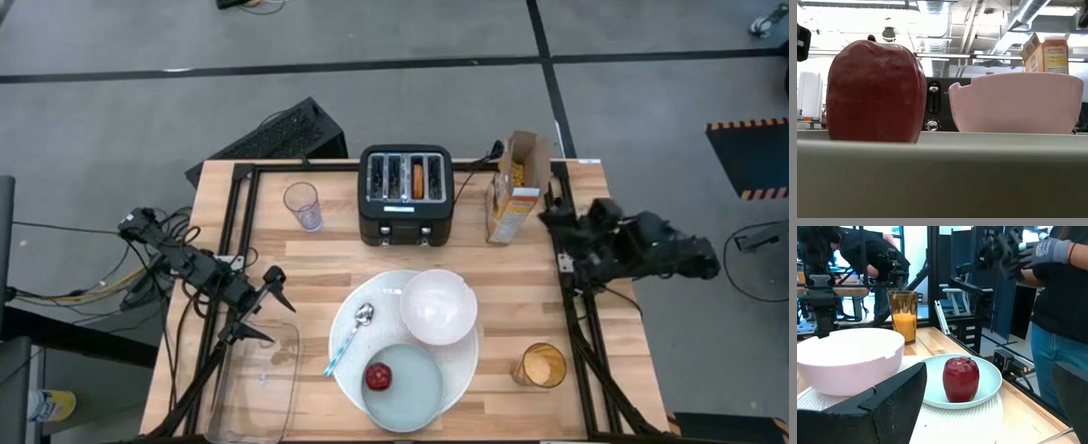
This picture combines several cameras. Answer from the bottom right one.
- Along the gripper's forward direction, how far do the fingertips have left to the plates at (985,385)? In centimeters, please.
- The remaining forward travel before the fingers are even with the plates at (985,385) is 26.2 cm.
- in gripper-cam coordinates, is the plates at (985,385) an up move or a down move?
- In my own camera frame, to point at the plates at (985,385) I have to go down.
